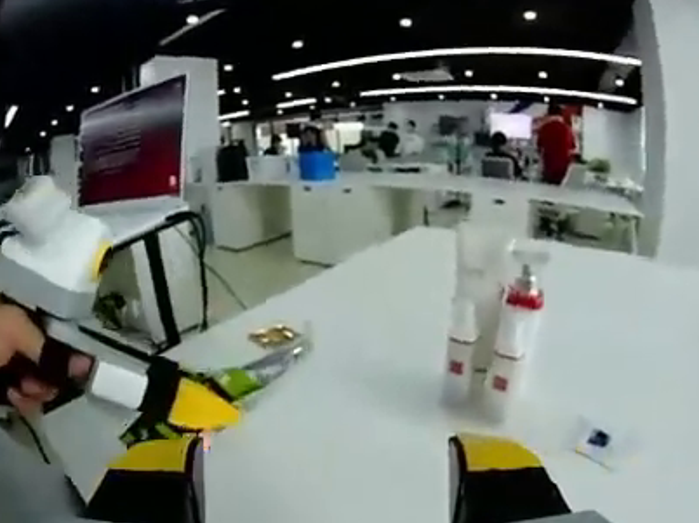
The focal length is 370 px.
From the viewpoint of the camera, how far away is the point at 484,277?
1.119 ft

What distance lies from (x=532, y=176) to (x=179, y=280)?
3.96m

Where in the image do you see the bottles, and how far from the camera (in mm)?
(492, 325), 335 mm

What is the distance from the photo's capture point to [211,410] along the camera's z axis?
19.1 centimetres

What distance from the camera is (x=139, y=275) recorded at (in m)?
1.76

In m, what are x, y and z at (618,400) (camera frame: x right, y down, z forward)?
(0.317, 0.155, 0.321)

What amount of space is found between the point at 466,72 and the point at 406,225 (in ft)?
11.26

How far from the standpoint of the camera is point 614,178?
4.17m

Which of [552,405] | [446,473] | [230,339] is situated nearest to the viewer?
[446,473]

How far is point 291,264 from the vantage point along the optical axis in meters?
3.33

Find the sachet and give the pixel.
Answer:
(239,379)

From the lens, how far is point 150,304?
183.5 centimetres

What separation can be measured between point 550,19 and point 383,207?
316.1cm

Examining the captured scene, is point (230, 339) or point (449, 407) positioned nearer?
point (449, 407)

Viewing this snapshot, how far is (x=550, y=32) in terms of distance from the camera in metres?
3.42

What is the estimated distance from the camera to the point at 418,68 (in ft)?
16.84

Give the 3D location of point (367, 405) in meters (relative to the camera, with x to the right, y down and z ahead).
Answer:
(0.021, 0.153, 0.369)

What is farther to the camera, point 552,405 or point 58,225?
point 552,405

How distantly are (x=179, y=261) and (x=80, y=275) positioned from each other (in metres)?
2.02
